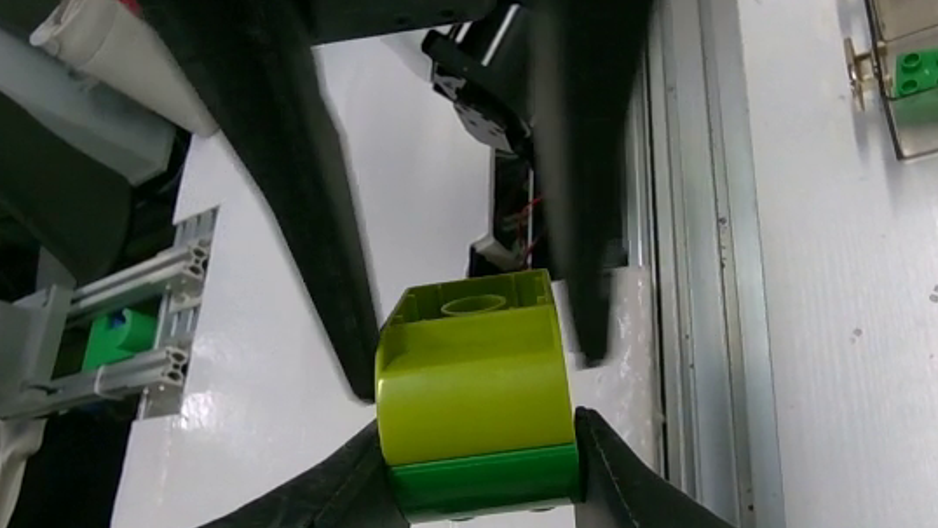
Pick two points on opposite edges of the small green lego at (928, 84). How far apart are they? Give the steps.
Real size ≈ 3.7 cm
Opposite edges: (928, 49), (928, 121)
Size in the image = 121 - 49 = 72 px
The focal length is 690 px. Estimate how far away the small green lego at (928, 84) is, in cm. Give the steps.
Distance from the camera = focal length · real size / size in the image = 690 · 3.7 / 72 = 35.5 cm
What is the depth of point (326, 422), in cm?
55.7
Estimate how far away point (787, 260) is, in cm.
38.8
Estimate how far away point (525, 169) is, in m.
0.520
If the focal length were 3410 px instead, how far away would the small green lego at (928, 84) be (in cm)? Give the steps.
Distance from the camera = focal length · real size / size in the image = 3410 · 3.7 / 72 = 175.2 cm
